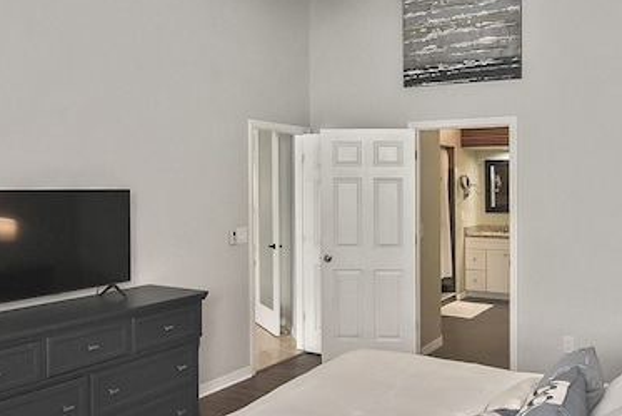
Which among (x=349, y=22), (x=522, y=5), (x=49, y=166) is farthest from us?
(x=349, y=22)

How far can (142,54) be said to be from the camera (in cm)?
439

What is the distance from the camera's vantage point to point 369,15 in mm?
5358

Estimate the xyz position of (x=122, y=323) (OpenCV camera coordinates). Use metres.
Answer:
(-1.03, 0.63, 3.63)

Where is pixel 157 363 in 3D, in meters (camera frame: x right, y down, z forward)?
(-0.88, 0.90, 3.83)

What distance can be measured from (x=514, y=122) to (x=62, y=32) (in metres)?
3.15

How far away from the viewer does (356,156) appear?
5.25 m

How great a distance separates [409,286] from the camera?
5.18 meters

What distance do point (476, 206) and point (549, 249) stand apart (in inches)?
164

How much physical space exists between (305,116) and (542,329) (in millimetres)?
2718

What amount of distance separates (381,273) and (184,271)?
5.27 ft

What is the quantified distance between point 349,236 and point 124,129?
6.63 ft

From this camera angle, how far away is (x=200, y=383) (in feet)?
15.9

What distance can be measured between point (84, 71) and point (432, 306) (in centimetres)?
360

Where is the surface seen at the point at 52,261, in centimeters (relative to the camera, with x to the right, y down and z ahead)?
(-144, 30, 372)

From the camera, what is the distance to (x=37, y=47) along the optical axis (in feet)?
12.5

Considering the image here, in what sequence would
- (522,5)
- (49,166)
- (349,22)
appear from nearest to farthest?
1. (49,166)
2. (522,5)
3. (349,22)

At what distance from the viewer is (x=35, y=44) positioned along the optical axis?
3.81 meters

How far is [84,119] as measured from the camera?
13.3ft

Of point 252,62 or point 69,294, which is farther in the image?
point 252,62

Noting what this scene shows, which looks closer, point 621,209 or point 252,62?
point 621,209

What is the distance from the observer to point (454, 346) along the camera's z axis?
19.8 ft

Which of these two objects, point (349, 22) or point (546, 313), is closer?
point (546, 313)
